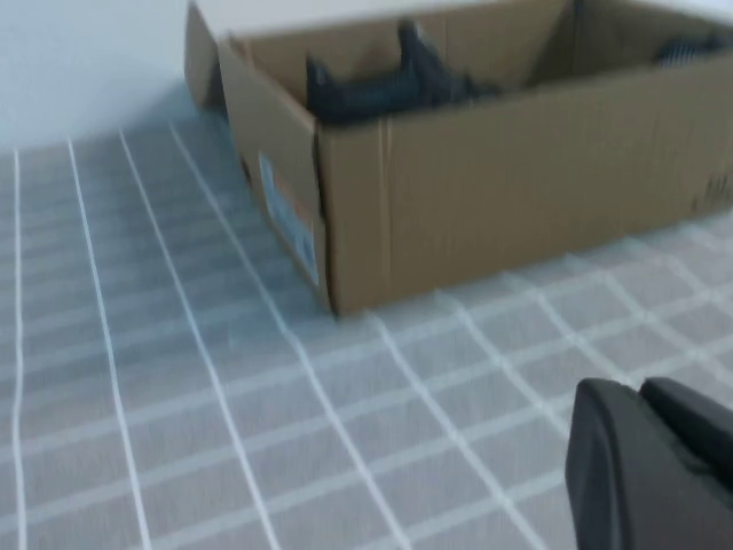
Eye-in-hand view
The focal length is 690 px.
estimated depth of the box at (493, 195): 40.6 cm
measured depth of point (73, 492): 32.0 cm
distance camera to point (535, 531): 28.8 cm
